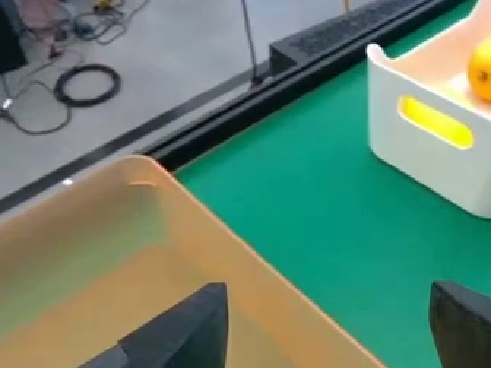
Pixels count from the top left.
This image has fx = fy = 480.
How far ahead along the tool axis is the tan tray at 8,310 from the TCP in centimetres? 14.3
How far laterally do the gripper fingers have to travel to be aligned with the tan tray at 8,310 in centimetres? left by 17.0
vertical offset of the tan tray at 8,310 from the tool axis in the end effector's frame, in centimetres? down by 8.4
